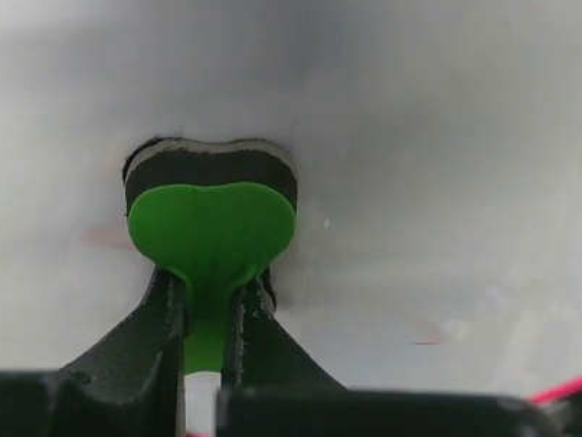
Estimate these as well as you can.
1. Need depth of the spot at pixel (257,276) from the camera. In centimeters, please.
12.5 cm
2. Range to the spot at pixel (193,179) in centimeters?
11.1 cm
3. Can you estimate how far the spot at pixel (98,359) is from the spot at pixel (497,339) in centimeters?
15.2 cm
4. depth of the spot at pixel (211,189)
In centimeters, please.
11.1 cm
